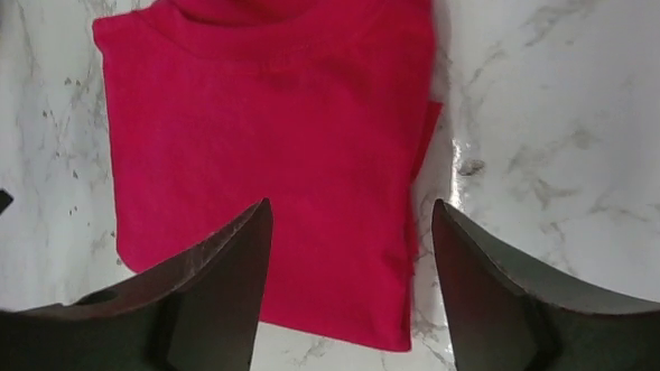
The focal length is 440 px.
Is the gripper more to the left than the red shirt located at column 272, row 80 is?
nope
6 cm forward along the gripper axis — would that still leave it short of the red shirt located at column 272, row 80?
yep
